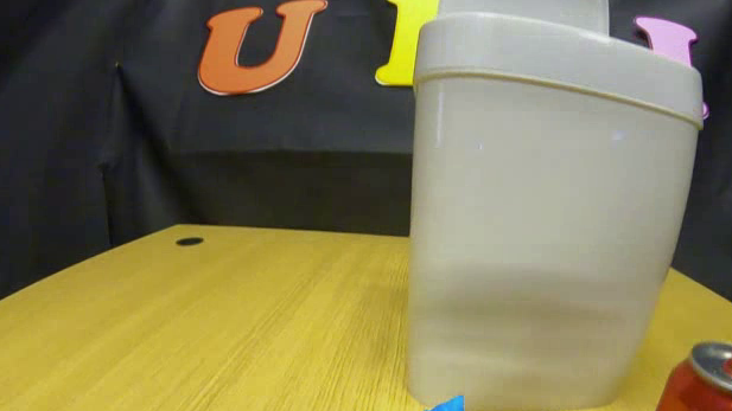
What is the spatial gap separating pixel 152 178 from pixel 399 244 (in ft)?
2.064

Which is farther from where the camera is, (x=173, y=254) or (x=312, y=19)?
(x=312, y=19)

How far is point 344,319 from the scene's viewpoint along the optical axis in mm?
372

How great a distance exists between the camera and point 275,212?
77.6 cm

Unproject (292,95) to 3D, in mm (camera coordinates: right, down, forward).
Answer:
(-156, -259, 740)

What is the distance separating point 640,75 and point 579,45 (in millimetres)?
39

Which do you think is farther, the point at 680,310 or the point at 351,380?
the point at 680,310

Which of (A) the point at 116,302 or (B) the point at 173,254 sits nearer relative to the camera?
(A) the point at 116,302

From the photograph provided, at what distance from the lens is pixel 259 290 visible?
1.444 feet

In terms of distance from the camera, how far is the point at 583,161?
174mm

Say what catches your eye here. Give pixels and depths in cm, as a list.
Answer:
- white garbage bin (547,225): 18.4 cm
- wooden desk (185,355): 28.0 cm

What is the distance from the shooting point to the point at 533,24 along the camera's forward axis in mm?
166

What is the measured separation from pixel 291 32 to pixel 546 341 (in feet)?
2.643

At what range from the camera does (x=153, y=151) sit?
811 millimetres

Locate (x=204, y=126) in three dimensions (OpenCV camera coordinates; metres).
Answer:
(-0.362, -0.214, 0.781)

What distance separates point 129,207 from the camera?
84.7cm

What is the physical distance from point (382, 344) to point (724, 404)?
28.4 cm

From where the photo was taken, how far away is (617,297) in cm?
18.1
